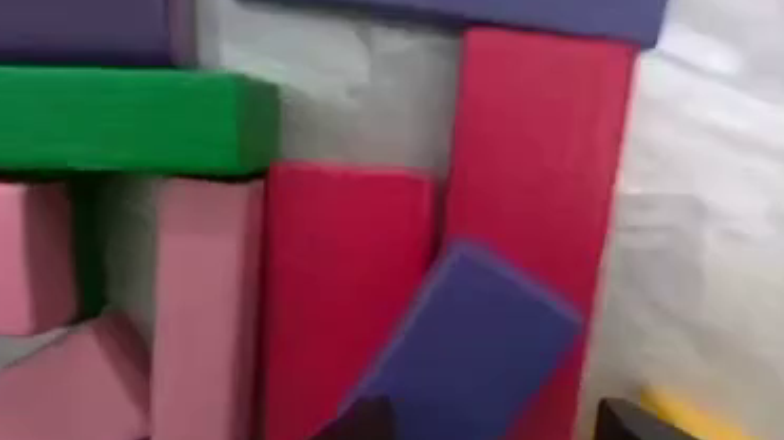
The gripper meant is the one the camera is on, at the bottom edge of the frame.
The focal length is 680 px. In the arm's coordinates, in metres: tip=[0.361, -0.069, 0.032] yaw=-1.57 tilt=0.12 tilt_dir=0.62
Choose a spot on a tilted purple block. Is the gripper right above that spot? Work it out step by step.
Tilted purple block: at (460, 382)
Spot straight below the gripper: (501, 402)
Gap right in the picture ≈ -0.007 m
Gap up in the picture ≈ 0.004 m
Picture right, in the arm's axes = (cos(yaw), sin(yaw)) = (cos(-1.57), sin(-1.57)) = (0.001, -1.000)
Picture up, in the arm's axes = (-sin(yaw), cos(yaw)) = (1.000, 0.001)
Move = gap right × picture right + gap up × picture up = -0.007 × (0.001, -1.000) + 0.004 × (1.000, 0.001) = (0.004, 0.007) m
Goal = tip + move = (0.361, -0.069) + (0.004, 0.007) = (0.365, -0.062) m
Distance to move = √(0.004² + 0.007²) = 0.008 m
Lined up (within 0.02 m)? 0.008 < 0.02, so yes
